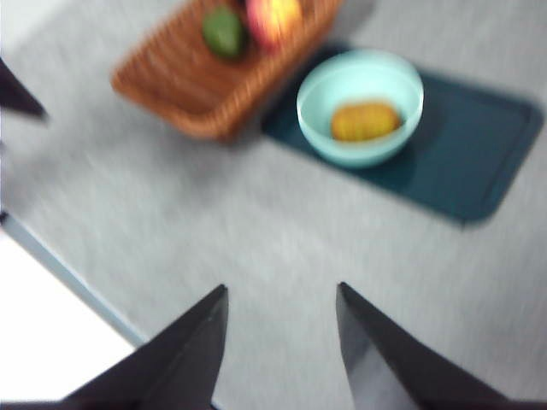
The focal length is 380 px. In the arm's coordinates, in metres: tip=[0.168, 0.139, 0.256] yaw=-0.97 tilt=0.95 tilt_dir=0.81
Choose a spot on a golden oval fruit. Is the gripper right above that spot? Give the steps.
Golden oval fruit: pixel (366, 121)
Going straight down, the gripper lands at: (355, 384)
Offset right in the picture: about 0.036 m
Offset up in the picture: about 0.228 m
Picture right, in the arm's axes = (cos(yaw), sin(yaw)) = (cos(-0.97), sin(-0.97)) = (0.565, -0.825)
Picture up, in the arm's axes = (-sin(yaw), cos(yaw)) = (0.825, 0.565)
Move = offset right * picture right + offset up * picture up = 0.036 * (0.565, -0.825) + 0.228 * (0.825, 0.565) = (0.208, 0.099) m
New position = tip + move = (0.168, 0.139) + (0.208, 0.099) = (0.376, 0.238) m
Distance to move = sqrt(0.208^2 + 0.099^2) = 0.230 m
Lined up (within 0.02 m)? 0.230 >= 0.02, so no
